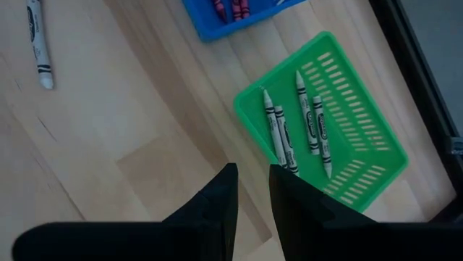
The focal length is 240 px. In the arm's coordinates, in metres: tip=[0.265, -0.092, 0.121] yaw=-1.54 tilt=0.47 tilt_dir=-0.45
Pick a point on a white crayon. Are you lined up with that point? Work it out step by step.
White crayon: at (36, 39)
Spot straight below the gripper: (214, 157)
Error right in the image: about -0.152 m
Error up in the image: about 0.100 m
Image right, in the arm's axes = (cos(yaw), sin(yaw)) = (cos(-1.54), sin(-1.54)) = (0.031, -1.000)
Image up, in the arm's axes = (-sin(yaw), cos(yaw)) = (1.000, 0.031)
Move = error right * image right + error up * image up = -0.152 * (0.031, -1.000) + 0.100 * (1.000, 0.031) = (0.095, 0.155) m
Goal = tip + move = (0.265, -0.092) + (0.095, 0.155) = (0.360, 0.063) m
Distance to move = sqrt(0.095^2 + 0.155^2) = 0.182 m
Lined up (within 0.02 m)? 0.182 >= 0.02, so no
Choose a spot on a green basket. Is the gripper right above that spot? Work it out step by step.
Green basket: at (369, 156)
Spot straight below the gripper: (214, 157)
Error right in the image: about 0.165 m
Error up in the image: about 0.000 m
Image right, in the arm's axes = (cos(yaw), sin(yaw)) = (cos(-1.54), sin(-1.54)) = (0.031, -1.000)
Image up, in the arm's axes = (-sin(yaw), cos(yaw)) = (1.000, 0.031)
Move = error right * image right + error up * image up = 0.165 * (0.031, -1.000) + 0.000 * (1.000, 0.031) = (0.005, -0.165) m
Goal = tip + move = (0.265, -0.092) + (0.005, -0.165) = (0.270, -0.257) m
Distance to move = sqrt(0.005^2 + (-0.165)^2) = 0.165 m
Lined up (within 0.02 m)? 0.165 >= 0.02, so no
